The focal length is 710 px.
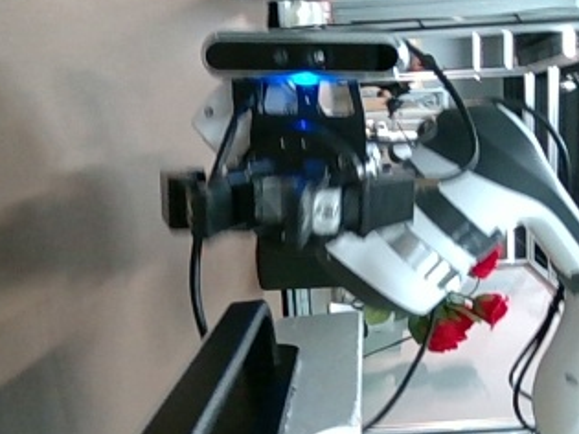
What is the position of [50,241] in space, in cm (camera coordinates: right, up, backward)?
(-14.1, -1.6, -43.4)

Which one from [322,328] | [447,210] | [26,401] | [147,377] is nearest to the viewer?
[322,328]

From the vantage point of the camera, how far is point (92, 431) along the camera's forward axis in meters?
0.469

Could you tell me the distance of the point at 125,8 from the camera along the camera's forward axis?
0.605 metres

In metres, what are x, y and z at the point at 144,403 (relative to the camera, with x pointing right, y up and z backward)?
(-0.117, -0.152, -0.576)

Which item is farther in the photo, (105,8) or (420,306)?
(105,8)

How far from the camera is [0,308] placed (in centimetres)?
37.0

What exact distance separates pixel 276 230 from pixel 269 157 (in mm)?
44

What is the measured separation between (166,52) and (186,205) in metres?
0.363

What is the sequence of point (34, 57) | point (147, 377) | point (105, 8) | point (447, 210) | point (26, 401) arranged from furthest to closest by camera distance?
point (147, 377) → point (105, 8) → point (447, 210) → point (34, 57) → point (26, 401)

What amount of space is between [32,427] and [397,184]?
0.252 metres

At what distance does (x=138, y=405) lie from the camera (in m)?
0.561

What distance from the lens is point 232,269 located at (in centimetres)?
95.7

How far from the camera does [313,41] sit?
1.343ft

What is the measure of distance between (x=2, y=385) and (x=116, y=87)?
276 mm

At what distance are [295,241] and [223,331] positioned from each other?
18.0cm

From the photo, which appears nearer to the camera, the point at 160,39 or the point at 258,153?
the point at 258,153

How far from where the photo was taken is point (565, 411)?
567mm

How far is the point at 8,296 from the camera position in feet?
1.245

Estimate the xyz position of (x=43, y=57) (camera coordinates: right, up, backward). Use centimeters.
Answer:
(-14.6, 9.4, -44.3)

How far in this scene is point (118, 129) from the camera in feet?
1.866

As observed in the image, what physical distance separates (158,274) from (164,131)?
0.140 m

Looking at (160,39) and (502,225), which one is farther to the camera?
(160,39)
